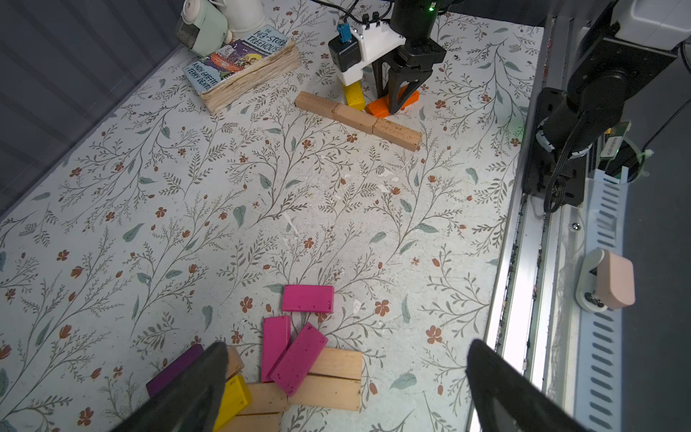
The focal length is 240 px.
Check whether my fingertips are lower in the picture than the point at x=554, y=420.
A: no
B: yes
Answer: A
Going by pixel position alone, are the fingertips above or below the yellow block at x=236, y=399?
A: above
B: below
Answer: A
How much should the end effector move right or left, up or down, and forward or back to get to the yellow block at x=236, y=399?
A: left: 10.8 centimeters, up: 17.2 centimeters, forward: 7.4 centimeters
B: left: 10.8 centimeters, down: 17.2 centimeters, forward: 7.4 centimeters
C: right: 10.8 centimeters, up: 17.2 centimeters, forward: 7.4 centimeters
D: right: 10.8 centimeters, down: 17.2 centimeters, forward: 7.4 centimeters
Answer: B
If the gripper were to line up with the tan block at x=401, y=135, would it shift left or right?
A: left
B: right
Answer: B
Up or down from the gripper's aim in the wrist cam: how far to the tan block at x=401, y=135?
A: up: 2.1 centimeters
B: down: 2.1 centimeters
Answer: A
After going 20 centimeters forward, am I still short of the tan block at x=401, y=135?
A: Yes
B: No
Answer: A
